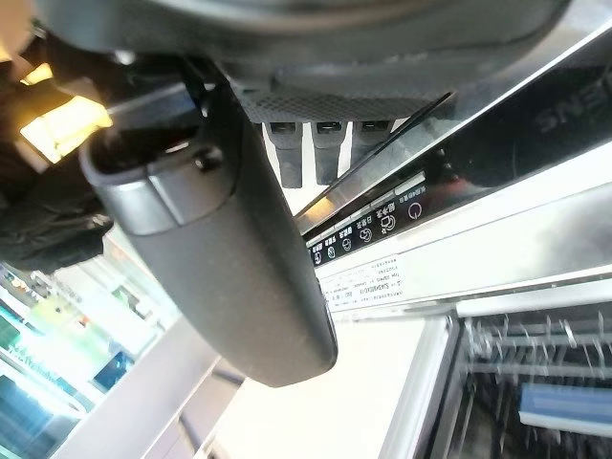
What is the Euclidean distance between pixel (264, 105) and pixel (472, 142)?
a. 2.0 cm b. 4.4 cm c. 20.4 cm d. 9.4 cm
d
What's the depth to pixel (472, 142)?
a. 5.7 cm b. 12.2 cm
b
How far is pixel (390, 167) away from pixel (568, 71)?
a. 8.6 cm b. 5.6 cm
a
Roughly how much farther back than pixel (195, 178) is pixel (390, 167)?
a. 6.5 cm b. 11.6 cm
b
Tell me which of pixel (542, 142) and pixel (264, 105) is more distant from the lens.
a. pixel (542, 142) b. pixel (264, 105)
a
